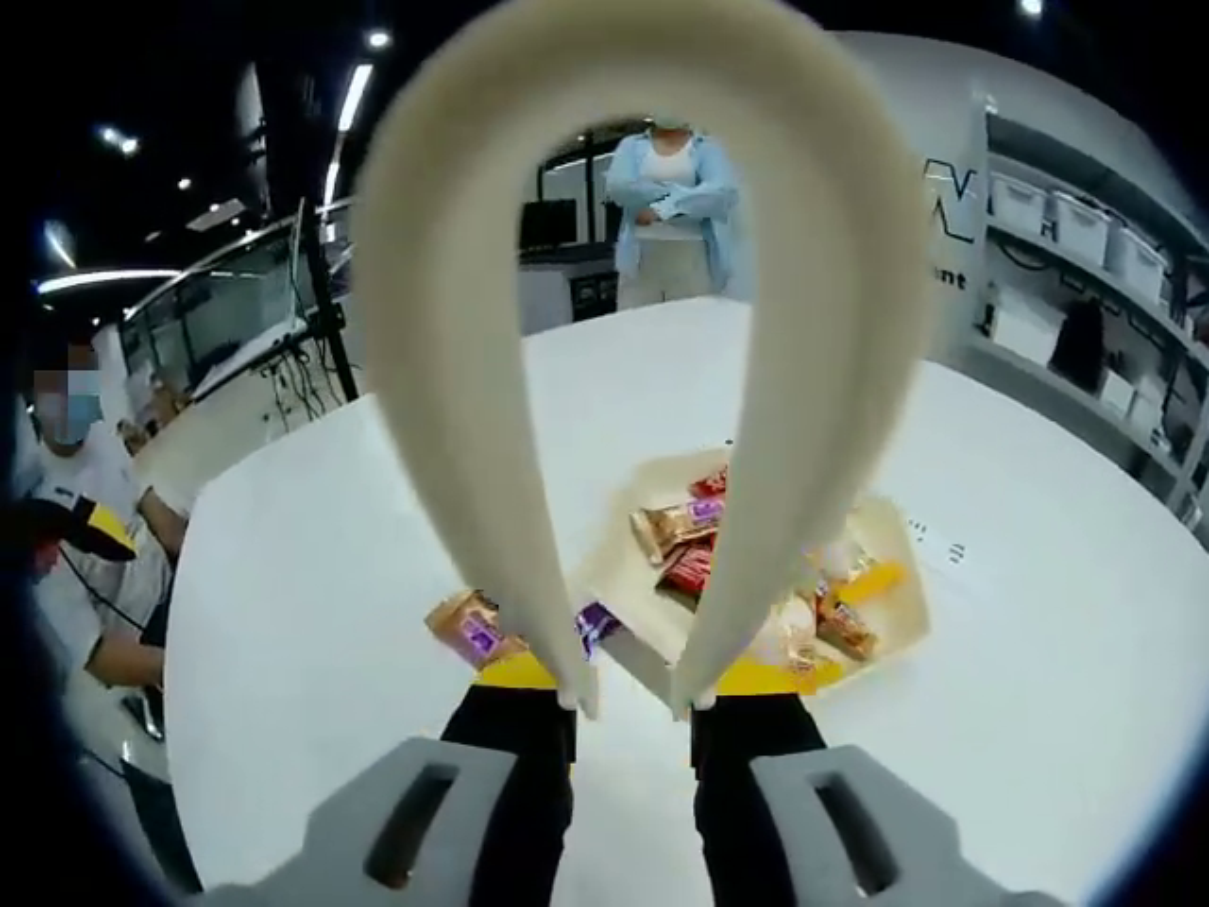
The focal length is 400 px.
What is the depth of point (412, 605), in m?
0.223
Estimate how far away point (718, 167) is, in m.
1.062
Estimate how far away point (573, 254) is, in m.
2.299
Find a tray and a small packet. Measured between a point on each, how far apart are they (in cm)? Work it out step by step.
Tray: at (614, 567), depth ≈ 24.5 cm
Small packet: at (686, 575), depth ≈ 21.4 cm
Difference in the image plane ≈ 4.1 cm
Depth difference = 24.5 − 21.4 = 3.1 cm
Distance = √(difference in the image plane² + depth difference²) = √(4.1² + 3.1²) = 5.1 cm
